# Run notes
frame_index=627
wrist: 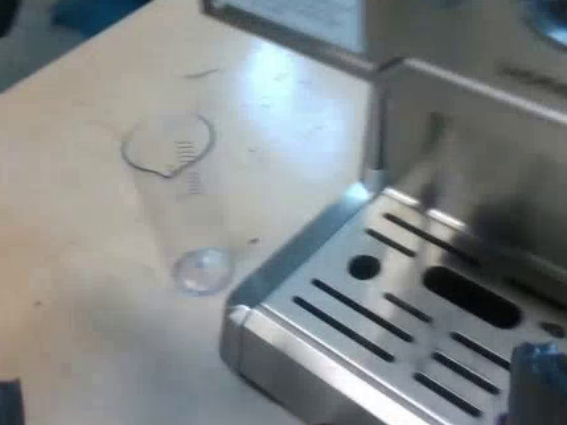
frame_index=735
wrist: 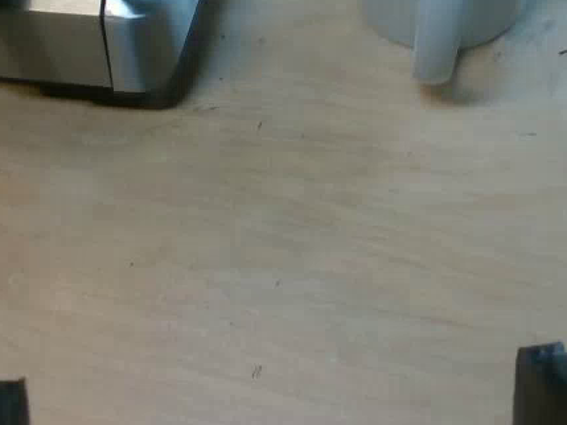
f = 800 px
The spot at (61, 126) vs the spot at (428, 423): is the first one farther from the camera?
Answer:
Yes
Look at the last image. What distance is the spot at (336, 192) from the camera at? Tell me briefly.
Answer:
0.337 metres or so.
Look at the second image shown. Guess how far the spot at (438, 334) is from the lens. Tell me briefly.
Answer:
Roughly 0.298 metres from the viewpoint.
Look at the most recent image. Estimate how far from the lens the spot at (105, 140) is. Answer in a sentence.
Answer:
The camera is 0.363 metres from the spot at (105, 140).
